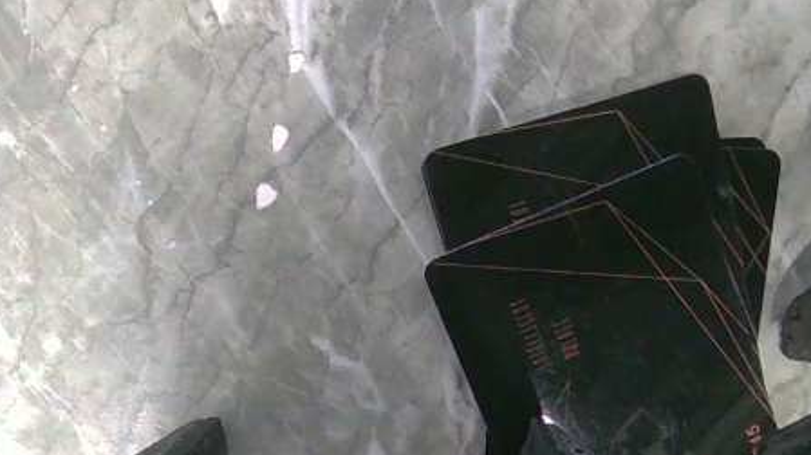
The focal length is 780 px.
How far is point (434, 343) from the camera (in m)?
0.15
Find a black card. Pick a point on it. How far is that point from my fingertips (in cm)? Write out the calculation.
Where the fingertips would meet: at (372, 436), depth ≈ 14.9 cm
Black card: at (595, 286), depth ≈ 14.8 cm
Forward = object depth − fingertip depth = 14.8 − 14.9 = -0.1 cm
Right of the fingertips ≈ 4.2 cm
Down from the fingertips ≈ -2.8 cm
Distance = √(forward² + right² + down²) = √((-0.1)² + 4.2² + (-2.8)²) = 5.0 cm
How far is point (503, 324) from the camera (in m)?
0.15
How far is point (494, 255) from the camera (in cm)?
14.6
